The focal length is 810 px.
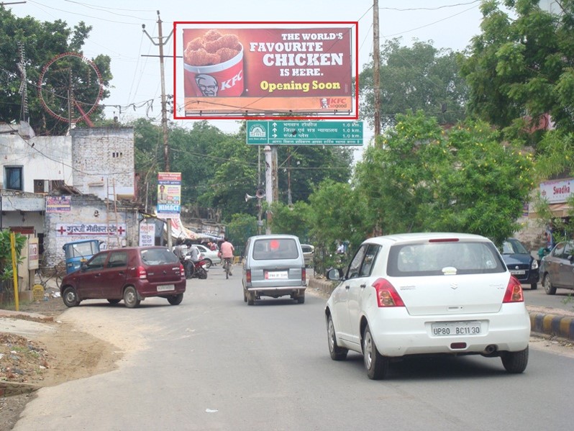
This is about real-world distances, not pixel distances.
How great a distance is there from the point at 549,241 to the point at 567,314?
20.5 metres

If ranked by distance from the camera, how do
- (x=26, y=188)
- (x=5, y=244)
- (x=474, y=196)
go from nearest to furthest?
(x=474, y=196)
(x=5, y=244)
(x=26, y=188)

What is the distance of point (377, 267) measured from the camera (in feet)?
30.9

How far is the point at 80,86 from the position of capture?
5809 centimetres

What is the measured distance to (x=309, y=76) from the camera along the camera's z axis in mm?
40125

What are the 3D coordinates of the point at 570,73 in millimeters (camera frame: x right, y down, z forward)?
(7583, -3796, 21734)

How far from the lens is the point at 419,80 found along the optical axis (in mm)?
71125

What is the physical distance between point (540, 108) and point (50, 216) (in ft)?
90.4

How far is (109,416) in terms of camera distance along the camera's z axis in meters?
7.79

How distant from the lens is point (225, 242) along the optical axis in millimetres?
40000

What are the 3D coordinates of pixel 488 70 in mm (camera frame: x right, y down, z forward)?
(6221, -4458, 25016)

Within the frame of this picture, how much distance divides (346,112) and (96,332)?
25.5 metres

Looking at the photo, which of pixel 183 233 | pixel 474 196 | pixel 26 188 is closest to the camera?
pixel 474 196

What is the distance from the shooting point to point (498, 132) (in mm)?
19547

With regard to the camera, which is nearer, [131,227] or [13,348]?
[13,348]

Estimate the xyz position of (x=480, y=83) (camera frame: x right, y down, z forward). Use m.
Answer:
(6.04, -4.13, 25.30)

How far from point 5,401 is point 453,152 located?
13.0 metres

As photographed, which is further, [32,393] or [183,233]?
[183,233]

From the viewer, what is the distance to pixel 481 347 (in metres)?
8.95

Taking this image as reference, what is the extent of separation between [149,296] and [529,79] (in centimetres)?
1269

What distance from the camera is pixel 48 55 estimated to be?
55875 millimetres

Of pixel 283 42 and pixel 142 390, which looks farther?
pixel 283 42

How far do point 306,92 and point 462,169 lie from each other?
23.1m
